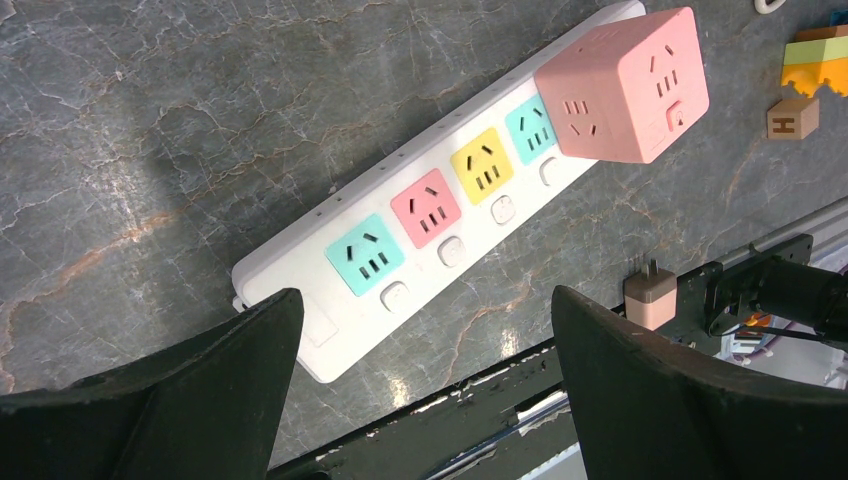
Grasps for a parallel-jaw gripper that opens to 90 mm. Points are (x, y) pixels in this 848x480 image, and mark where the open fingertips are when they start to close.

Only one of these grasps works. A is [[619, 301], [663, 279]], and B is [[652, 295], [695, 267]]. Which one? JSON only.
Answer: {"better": "A", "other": "finger_hits_object"}

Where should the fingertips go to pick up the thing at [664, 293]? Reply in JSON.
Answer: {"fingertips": [[635, 318], [657, 253]]}

